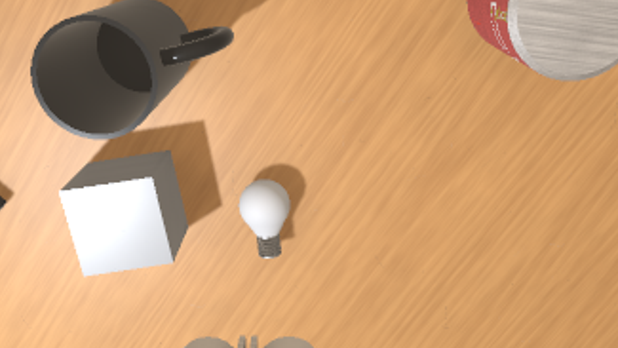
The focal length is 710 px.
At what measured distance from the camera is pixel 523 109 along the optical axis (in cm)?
49.4

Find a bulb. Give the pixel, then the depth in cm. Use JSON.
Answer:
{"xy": [265, 213], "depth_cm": 48.1}

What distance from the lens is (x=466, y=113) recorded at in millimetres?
495

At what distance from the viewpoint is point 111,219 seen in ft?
1.498

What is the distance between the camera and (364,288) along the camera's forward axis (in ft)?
1.766

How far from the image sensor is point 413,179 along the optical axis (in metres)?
0.511

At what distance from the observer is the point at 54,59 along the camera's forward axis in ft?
1.304

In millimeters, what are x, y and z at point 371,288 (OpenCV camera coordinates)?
(48, 87, 538)

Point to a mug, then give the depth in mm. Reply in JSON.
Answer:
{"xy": [111, 69], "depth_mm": 482}

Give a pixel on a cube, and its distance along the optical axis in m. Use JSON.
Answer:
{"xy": [126, 213], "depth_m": 0.455}

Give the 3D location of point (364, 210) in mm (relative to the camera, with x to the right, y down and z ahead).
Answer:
(41, 26, 518)

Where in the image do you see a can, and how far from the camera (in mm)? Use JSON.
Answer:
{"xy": [560, 4], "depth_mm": 364}

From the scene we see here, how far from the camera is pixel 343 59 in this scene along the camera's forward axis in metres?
0.484

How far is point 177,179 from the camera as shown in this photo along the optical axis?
1.678ft
